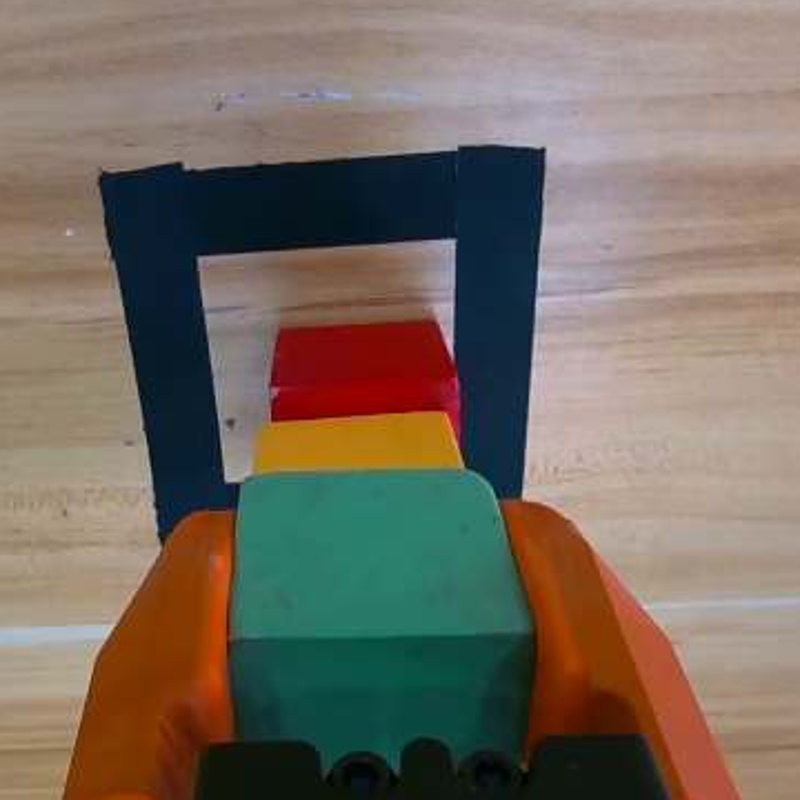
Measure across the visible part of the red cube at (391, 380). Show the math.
Real size: about 3.9 cm
Edges: (272, 380), (456, 380)
Size in the image = 456 - 272 = 184 px
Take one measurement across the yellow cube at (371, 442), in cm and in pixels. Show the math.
Real size: about 3.7 cm
Edges: (258, 445), (455, 440)
Size in the image = sqrt((455 - 258)^2 + (445 - 440)^2) = 197 px
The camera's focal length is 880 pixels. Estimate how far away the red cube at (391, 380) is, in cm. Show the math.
Depth = focal length * real size / size in the image = 880 * 3.9 / 184 = 18.7 cm
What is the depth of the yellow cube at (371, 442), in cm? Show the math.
Depth = focal length * real size / size in the image = 880 * 3.7 / 197 = 16.5 cm
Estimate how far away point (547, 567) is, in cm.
11.6
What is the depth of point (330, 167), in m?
0.200
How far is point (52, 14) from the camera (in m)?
0.186
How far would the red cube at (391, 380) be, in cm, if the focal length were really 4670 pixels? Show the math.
Depth = focal length * real size / size in the image = 4670 * 3.9 / 184 = 99.0 cm
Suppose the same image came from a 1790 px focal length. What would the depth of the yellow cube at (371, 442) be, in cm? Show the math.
Depth = focal length * real size / size in the image = 1790 * 3.7 / 197 = 33.6 cm
